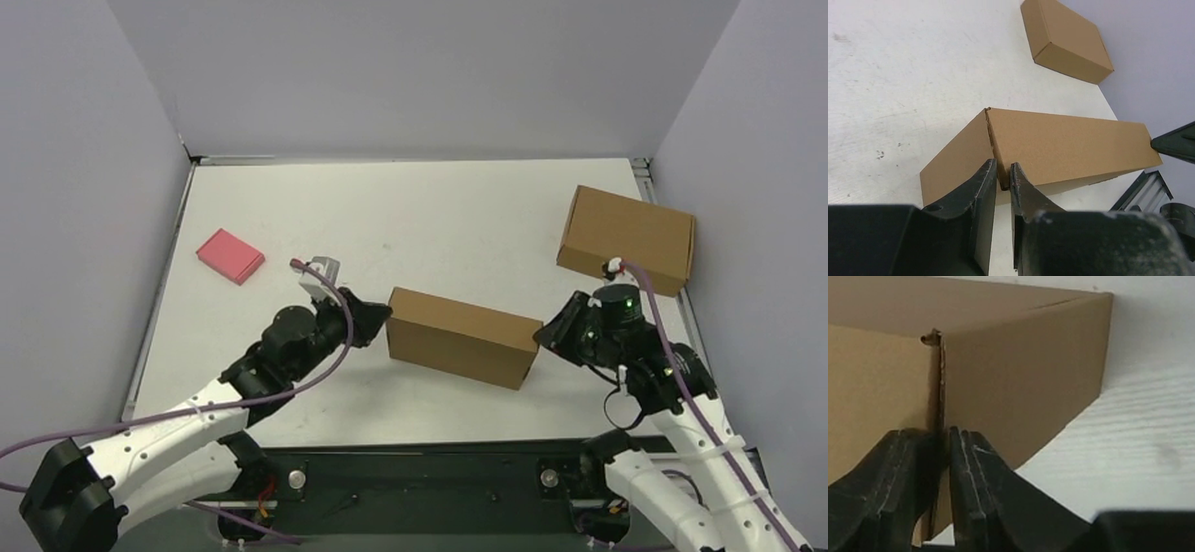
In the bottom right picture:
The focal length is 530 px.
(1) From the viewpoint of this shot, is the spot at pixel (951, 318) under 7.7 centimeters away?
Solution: no
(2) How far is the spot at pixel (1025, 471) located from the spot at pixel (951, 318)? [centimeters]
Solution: Around 19.8 centimeters.
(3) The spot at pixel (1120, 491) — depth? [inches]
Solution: Its depth is about 12.8 inches.
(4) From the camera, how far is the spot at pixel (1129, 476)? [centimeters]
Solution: Depth: 32.0 centimeters.
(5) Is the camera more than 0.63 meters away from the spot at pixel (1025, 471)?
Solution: no
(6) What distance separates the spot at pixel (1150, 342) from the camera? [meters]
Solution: Estimated at 0.293 meters.
